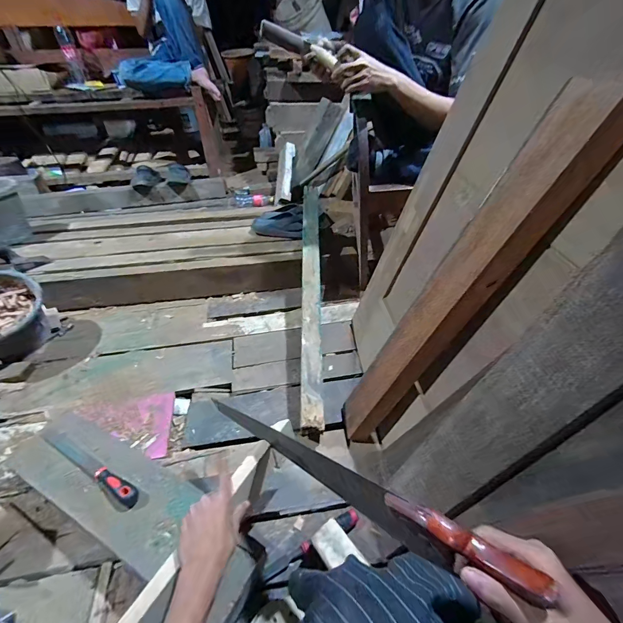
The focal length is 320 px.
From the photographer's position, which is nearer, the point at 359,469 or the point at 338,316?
the point at 359,469

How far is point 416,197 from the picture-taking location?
76.8cm

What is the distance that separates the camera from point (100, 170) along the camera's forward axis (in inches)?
79.68

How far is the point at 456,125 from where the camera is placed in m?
0.66

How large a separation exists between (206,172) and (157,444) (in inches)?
66.64

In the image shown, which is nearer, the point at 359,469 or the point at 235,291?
the point at 359,469

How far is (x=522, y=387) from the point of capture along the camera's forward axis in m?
0.38

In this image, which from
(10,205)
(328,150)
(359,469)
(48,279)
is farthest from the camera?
(328,150)

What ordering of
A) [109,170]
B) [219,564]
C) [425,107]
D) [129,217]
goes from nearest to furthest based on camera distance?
[219,564]
[425,107]
[129,217]
[109,170]

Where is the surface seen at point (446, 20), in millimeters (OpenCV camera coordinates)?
(375, -811, 888)

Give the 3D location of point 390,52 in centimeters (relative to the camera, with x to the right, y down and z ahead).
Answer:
(21.3, -70.1, 86.4)

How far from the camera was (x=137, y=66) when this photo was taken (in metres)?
1.69

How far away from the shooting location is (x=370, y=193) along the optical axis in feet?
3.15

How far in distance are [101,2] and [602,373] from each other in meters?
2.63

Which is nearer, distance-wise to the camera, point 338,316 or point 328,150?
point 338,316

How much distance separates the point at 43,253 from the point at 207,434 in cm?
98.8

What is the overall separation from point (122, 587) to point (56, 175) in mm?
2192

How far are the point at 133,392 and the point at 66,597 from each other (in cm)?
44.3

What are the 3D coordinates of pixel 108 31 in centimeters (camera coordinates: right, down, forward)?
(-119.6, -164.9, 187.9)

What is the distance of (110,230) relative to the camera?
4.644 feet

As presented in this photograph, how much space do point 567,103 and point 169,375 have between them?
3.370 ft

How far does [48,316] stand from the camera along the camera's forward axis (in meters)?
1.05

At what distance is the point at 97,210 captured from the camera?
166.3 cm
